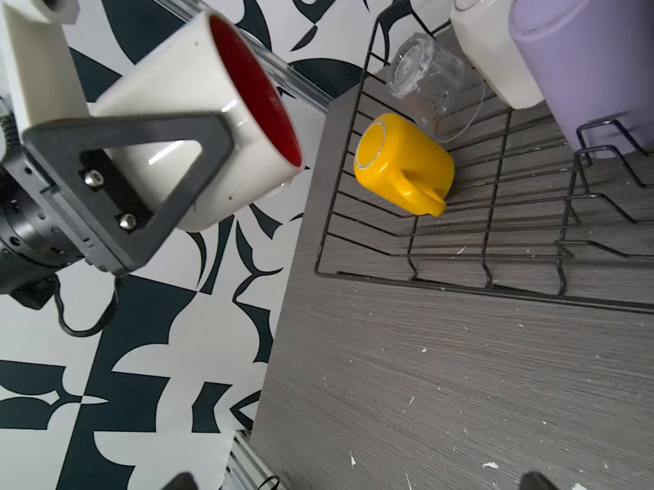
Which side should I shove the black dish rack near (560, 225) from, left or right, so it slides out of the frame across the closer side edge? Left.
Of right or left, which half of the picture lacks the part of the black dish rack near (560, 225)? Left.
To pan the camera from the yellow mug near (401, 163) toward the white mug near (201, 73), which way should it not turn, left or right? Right.
Suppose someone at the camera is told the yellow mug near (401, 163) is rightward of the white mug near (201, 73). Were they told the truth? Yes.
